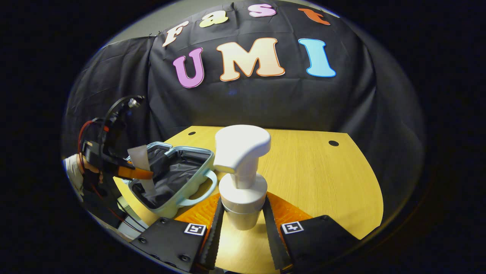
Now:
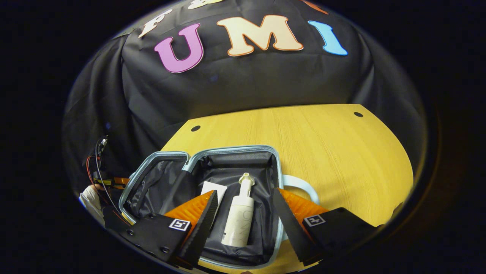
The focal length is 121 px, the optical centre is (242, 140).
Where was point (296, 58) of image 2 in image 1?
[277, 83]
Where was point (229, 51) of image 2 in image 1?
[221, 77]
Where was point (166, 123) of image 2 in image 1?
[175, 124]
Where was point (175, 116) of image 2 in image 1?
[182, 120]
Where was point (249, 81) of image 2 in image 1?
[235, 102]
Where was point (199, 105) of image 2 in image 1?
[198, 116]
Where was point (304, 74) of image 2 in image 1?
[283, 98]
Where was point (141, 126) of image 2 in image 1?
[155, 122]
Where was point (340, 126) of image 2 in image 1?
[300, 149]
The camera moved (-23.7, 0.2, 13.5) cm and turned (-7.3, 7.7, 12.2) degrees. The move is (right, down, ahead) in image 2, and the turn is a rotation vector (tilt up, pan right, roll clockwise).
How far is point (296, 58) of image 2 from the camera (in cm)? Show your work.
In image 1: (277, 83)
Lens distortion: too large to triangulate
Estimated depth ≈ 42.9 cm
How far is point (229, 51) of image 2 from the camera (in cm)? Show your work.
In image 1: (221, 77)
Lens distortion: too large to triangulate
Estimated depth ≈ 42.9 cm
